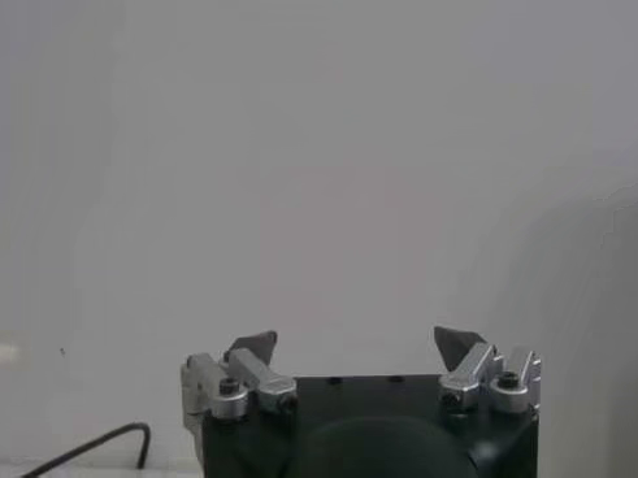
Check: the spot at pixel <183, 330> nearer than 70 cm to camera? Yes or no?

yes

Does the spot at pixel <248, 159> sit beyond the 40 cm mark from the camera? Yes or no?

yes

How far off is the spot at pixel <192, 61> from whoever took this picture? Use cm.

About 54.2 cm from the camera.

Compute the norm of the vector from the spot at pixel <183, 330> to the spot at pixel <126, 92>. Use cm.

It comes to 29.7 cm.

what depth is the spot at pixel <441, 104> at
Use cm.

Depth: 54.4 cm.

